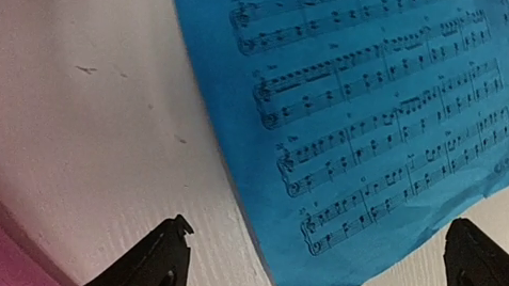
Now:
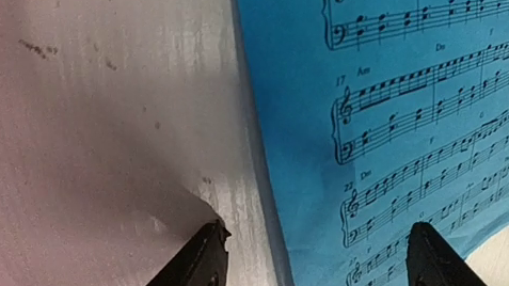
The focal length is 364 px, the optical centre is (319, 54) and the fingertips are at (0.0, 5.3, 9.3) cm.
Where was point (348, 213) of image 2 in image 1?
[285, 168]
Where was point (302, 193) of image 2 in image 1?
[241, 146]
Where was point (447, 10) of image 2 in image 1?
[332, 20]
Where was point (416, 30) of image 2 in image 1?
[308, 36]
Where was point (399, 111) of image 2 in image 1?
[311, 93]
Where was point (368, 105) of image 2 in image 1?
[282, 89]
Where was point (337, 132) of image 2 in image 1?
[261, 107]
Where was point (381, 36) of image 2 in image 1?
[281, 44]
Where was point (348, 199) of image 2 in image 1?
[282, 156]
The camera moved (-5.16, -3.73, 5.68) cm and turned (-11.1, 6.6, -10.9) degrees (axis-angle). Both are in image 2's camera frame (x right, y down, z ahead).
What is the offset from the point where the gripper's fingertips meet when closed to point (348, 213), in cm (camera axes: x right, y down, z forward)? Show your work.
Same point in image 1: (285, 168)
Lens distortion: large, but it mostly cancels out here
With the camera's turn undone = (285, 168) rotated by (11.1, -6.6, 10.9) degrees = (230, 84)
Shift in y = 84 − 213 = -129 px
Pixels from centre = 84 − 54 = 30 px
Depth = (focal length × move down − pixels from centre × move ahead) / shift = (364 × (-3.73) − 30 × 5.68) / (-129) = (-1357.72 − 170.4) / (-129) = -1528.12 / (-129) = 11.8 cm
Right of the camera ≈ 1.0 cm
Down from the camera ≈ 5.6 cm
Offset = (right, down, depth) − fingertips = (1.0, 5.6, 11.8) − (0.0, 5.3, 9.3) = (1.0, 0.3, 2.5) cm
Between the fingers? no
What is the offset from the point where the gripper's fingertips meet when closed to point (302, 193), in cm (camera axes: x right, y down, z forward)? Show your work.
Same point in image 1: (241, 146)
Lens distortion: small
With the camera's turn undone = (241, 146) rotated by (11.1, -6.6, 10.9) degrees = (189, 55)
Shift in y = 55 − 193 = -138 px
Pixels from centre = 55 − 54 = 1 px
Depth = (focal length × move down − pixels from centre × move ahead) / shift = (364 × (-3.73) − 1 × 5.68) / (-138) = (-1357.72 − 5.68) / (-138) = -1363.4 / (-138) = 9.9 cm
Right of the camera ≈ -0.5 cm
Down from the camera ≈ 4.0 cm
Offset = (right, down, depth) − fingertips = (-0.5, 4.0, 9.9) − (0.0, 5.3, 9.3) = (-0.5, -1.3, 0.6) cm
Between the fingers? maybe
